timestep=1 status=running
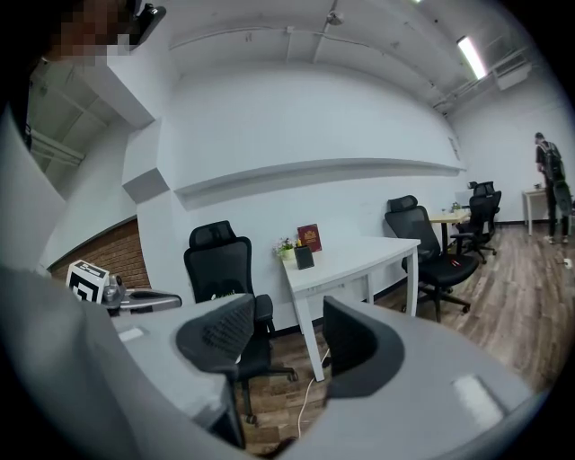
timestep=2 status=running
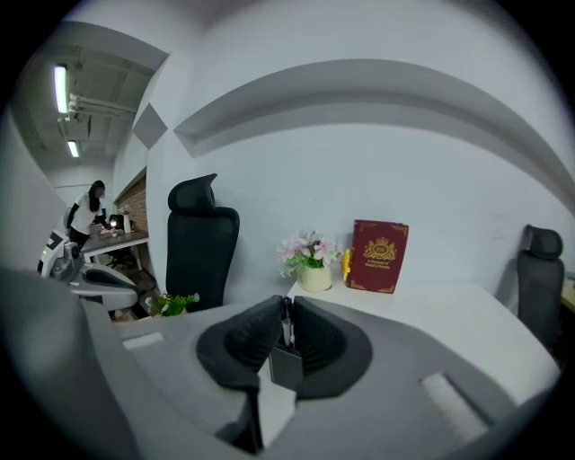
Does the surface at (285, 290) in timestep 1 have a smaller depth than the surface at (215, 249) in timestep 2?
nope
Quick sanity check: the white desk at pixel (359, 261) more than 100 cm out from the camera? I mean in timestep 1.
nope
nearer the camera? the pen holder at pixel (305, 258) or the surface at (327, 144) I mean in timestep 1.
the pen holder at pixel (305, 258)
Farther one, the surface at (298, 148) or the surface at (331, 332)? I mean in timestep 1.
the surface at (298, 148)
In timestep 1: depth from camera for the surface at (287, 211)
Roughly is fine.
114 cm
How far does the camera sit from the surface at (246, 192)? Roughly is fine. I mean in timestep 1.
109 cm
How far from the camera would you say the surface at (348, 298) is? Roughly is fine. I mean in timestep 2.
36 cm
